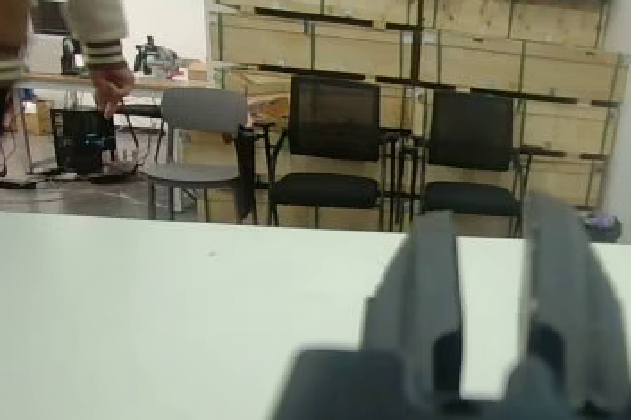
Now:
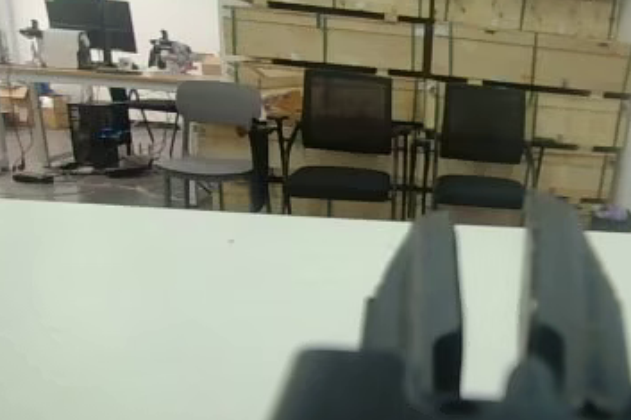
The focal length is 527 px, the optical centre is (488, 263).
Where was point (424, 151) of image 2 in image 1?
[412, 158]
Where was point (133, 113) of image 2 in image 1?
[118, 119]
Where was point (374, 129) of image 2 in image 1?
[362, 136]
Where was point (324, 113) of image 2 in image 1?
[311, 120]
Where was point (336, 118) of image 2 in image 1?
[324, 125]
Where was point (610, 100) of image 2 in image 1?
[597, 108]
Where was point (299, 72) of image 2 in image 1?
[286, 78]
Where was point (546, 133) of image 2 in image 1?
[533, 140]
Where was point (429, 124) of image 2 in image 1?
[417, 131]
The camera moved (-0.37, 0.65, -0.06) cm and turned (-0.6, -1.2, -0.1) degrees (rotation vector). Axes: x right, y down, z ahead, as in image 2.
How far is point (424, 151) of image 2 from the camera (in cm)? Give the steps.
Same point in image 1: (412, 158)
Lens distortion: small
With the camera's turn undone = (412, 158) rotated by (0.6, 1.2, 0.1) degrees = (423, 152)
Parallax in x = 423 - 424 = -1 px, too small to triangulate
Depth ≈ 276.5 cm
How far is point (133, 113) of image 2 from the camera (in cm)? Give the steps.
Same point in image 1: (118, 119)
Lens distortion: small
With the camera's turn undone = (118, 119) rotated by (0.6, 1.2, 0.1) degrees = (133, 115)
Parallax in y = 115 - 113 = 2 px, too small to triangulate
Depth ≈ 370.6 cm
